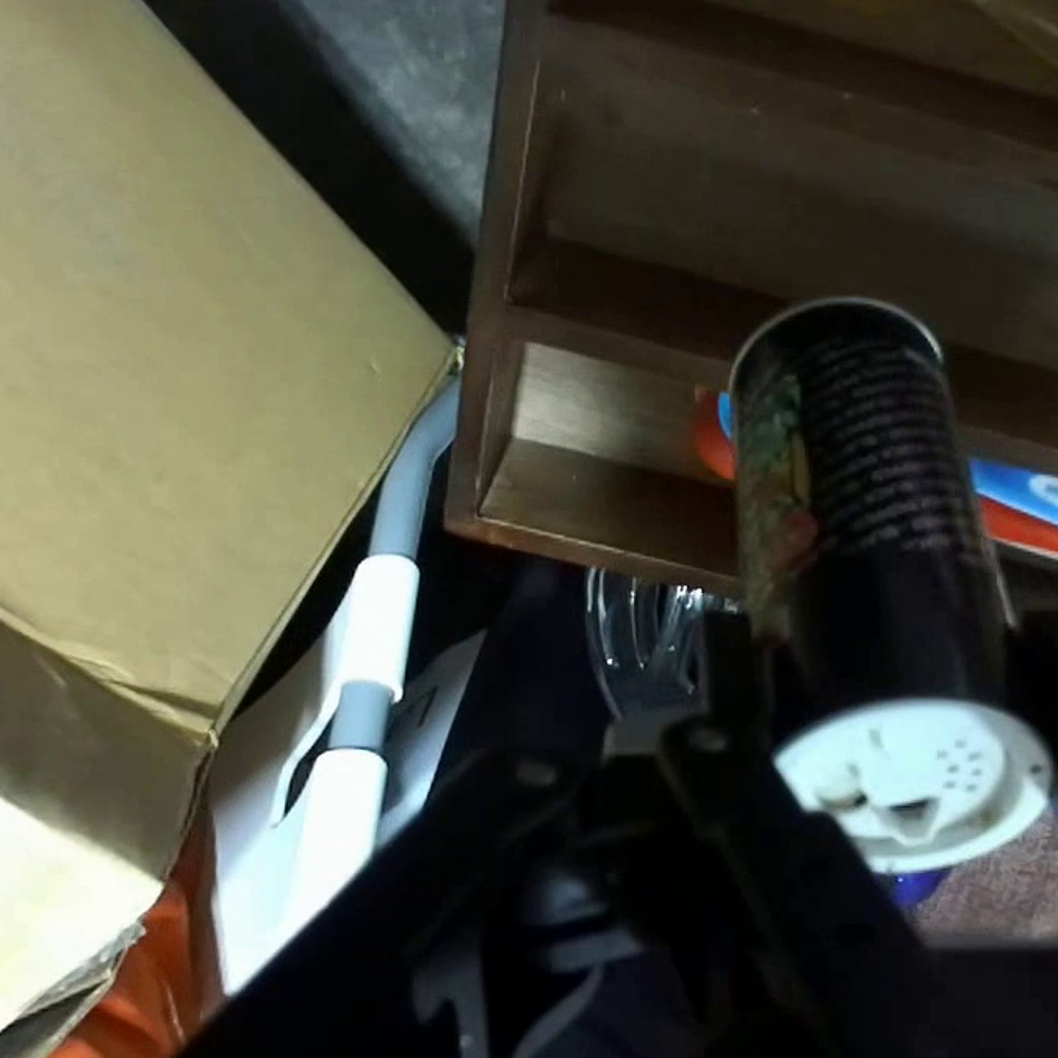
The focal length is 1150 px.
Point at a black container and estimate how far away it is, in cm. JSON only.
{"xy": [870, 568], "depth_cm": 16.2}
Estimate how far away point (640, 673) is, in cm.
87.7
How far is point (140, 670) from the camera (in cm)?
38.4
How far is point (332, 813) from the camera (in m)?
0.437
